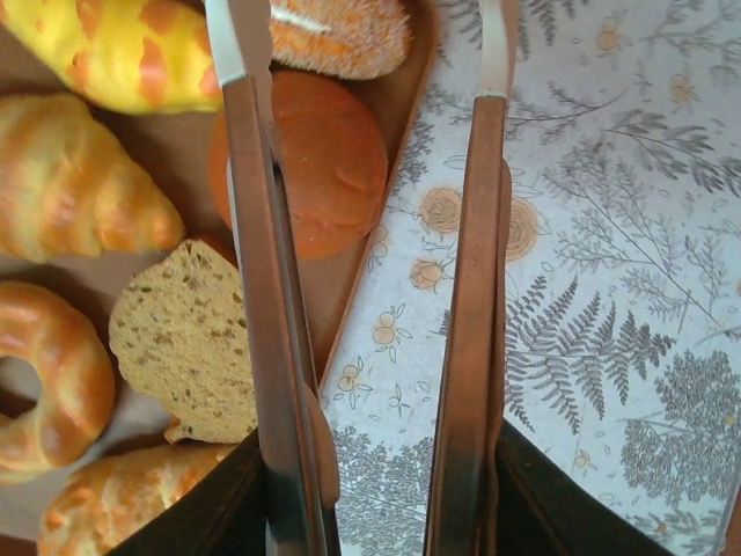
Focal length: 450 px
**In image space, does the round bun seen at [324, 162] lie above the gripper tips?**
Yes.

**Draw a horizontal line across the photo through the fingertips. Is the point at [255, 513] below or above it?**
The point at [255, 513] appears below the fingertips in the photo.

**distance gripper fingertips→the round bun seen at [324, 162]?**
Straight-line range from the fingertips to the round bun seen at [324, 162]: 144mm.

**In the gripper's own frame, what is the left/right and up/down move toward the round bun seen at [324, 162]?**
The in-plane displacement from the gripper axis to the round bun seen at [324, 162] amounts to 24mm left and 27mm up.

